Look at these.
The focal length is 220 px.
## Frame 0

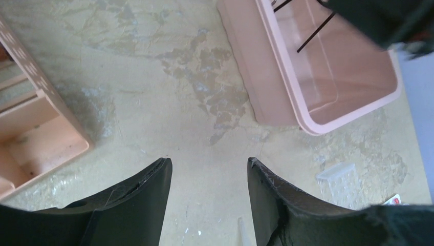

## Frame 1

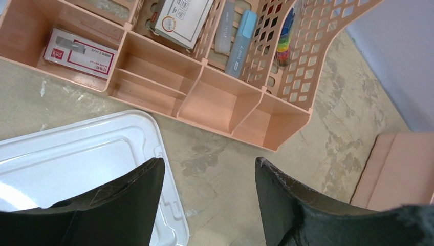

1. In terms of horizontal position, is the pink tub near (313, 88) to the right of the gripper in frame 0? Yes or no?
Yes
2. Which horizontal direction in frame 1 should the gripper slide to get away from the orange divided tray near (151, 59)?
right
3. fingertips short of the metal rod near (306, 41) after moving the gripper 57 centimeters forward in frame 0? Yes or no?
No
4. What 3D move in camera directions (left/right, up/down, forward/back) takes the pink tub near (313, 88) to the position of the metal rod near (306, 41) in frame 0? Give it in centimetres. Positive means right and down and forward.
-3, -9, -3
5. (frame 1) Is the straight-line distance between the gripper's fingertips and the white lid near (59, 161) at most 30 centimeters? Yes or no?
Yes
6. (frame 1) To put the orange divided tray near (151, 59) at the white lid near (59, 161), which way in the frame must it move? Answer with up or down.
down
